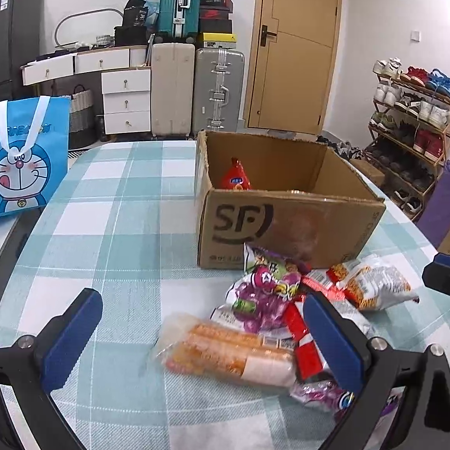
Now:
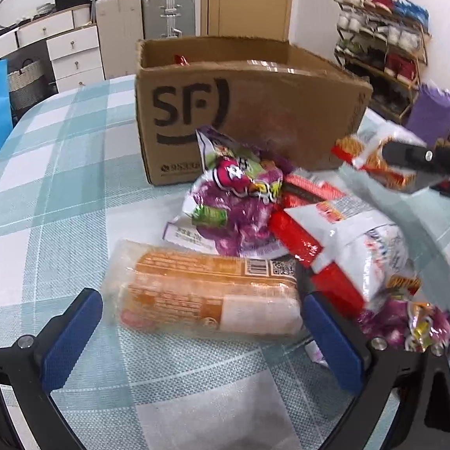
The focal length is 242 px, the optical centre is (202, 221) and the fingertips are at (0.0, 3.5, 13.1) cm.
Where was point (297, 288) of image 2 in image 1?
[294, 357]
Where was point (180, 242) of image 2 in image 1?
[221, 321]
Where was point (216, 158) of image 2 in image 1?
[255, 265]
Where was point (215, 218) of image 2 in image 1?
[247, 308]
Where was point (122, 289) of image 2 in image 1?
[176, 343]
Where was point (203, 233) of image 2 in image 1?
[237, 316]
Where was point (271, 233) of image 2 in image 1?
[283, 321]
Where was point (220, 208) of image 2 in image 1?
[252, 301]
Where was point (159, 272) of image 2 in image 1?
[207, 336]
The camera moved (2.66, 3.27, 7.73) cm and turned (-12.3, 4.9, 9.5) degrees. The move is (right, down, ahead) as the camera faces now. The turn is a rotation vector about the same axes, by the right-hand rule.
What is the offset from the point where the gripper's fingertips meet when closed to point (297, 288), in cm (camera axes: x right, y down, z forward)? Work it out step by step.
In image 1: (294, 357)
Lens distortion: too large to triangulate
Estimated depth ≈ 14.2 cm
Right of the camera ≈ 6.1 cm
Down from the camera ≈ 4.3 cm
From the fingertips = (right, down, depth) − fingertips = (6.1, 4.3, 14.2) − (0.0, 3.5, 13.1) = (6.1, 0.8, 1.1) cm
If I closed now, would that point be between the fingertips? no
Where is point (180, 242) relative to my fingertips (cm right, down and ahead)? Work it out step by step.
In image 1: (221, 321)
Lens distortion: too large to triangulate
Estimated depth ≈ 17.0 cm
Right of the camera = (x − centre x) × depth ÷ focal length = (180 − 202) × 17.0 ÷ 242 = -1.5 cm
Down from the camera = (y − centre y) × depth ÷ focal length = (242 − 221) × 17.0 ÷ 242 = 1.5 cm
From the fingertips = (right, down, depth) − fingertips = (-1.5, 1.5, 17.0) − (0.0, 3.5, 13.1) = (-1.5, -2.0, 3.9) cm
If I closed now, would that point be between the fingertips? no
